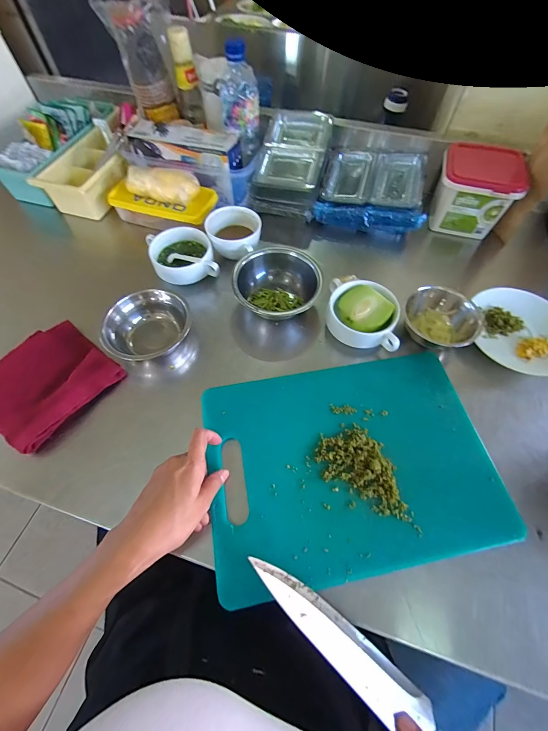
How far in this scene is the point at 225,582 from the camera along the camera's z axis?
316mm

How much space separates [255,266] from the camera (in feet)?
1.620

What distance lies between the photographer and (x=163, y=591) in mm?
433

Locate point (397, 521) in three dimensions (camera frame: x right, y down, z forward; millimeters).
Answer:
(142, 178, 344)

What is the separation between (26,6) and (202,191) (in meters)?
2.153

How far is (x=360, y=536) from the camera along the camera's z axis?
338 millimetres

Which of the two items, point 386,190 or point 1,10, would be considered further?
point 1,10

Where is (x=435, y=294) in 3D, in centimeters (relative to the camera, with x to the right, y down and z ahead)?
(23.6, -10.3, 44.0)

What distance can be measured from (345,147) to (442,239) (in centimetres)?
29.5

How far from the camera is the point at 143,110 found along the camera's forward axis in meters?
0.610

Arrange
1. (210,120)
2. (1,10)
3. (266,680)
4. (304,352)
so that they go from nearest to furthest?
(266,680) → (304,352) → (210,120) → (1,10)

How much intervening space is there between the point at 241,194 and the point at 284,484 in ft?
1.797

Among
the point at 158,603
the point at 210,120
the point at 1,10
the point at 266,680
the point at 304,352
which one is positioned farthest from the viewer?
the point at 1,10

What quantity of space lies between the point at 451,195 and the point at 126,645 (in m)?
0.827

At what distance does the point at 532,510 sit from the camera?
362mm

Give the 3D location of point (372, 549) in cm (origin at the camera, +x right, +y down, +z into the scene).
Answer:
(10.9, 20.2, 33.2)

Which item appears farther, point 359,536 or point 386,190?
point 386,190

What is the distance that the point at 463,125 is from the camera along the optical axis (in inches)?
23.05

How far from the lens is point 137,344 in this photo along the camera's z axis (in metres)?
0.464

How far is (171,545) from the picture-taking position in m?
0.279

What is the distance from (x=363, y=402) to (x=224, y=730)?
325mm

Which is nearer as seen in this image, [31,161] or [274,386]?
[274,386]

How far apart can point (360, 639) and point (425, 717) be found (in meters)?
0.070
